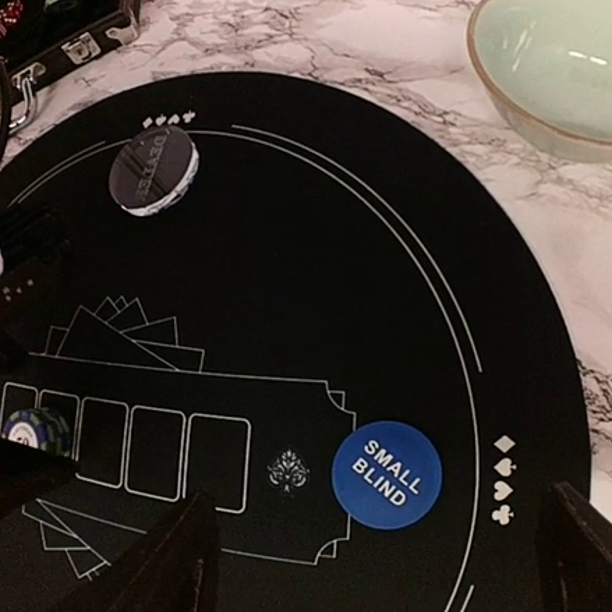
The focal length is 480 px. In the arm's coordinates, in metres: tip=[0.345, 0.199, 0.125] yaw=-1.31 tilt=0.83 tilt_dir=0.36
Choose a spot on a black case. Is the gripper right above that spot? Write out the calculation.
Black case: at (81, 32)
Where the gripper would land: (405, 485)
Error right in the image ≈ -0.240 m
Error up in the image ≈ 0.303 m
Image right, in the arm's axes = (cos(yaw), sin(yaw)) = (cos(-1.31), sin(-1.31)) = (0.258, -0.966)
Image up, in the arm's axes = (-sin(yaw), cos(yaw)) = (0.966, 0.258)
Move = error right · image right + error up · image up = -0.240 · (0.258, -0.966) + 0.303 · (0.966, 0.258) = (0.231, 0.310) m
Goal = tip + move = (0.345, 0.199) + (0.231, 0.310) = (0.576, 0.509) m
Distance to move = √(0.231² + 0.310²) = 0.387 m
Lined up (within 0.02 m)? 0.387 ≥ 0.02, so no
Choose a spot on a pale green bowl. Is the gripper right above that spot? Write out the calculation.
Pale green bowl: at (579, 64)
Where the gripper would land: (405, 485)
Error right in the image ≈ 0.106 m
Error up in the image ≈ 0.206 m
Image right, in the arm's axes = (cos(yaw), sin(yaw)) = (cos(-1.31), sin(-1.31)) = (0.258, -0.966)
Image up, in the arm's axes = (-sin(yaw), cos(yaw)) = (0.966, 0.258)
Move = error right · image right + error up · image up = 0.106 · (0.258, -0.966) + 0.206 · (0.966, 0.258) = (0.226, -0.049) m
Goal = tip + move = (0.345, 0.199) + (0.226, -0.049) = (0.571, 0.150) m
Distance to move = √(0.226² + (-0.049)²) = 0.231 m
Lined up (within 0.02 m)? 0.231 ≥ 0.02, so no
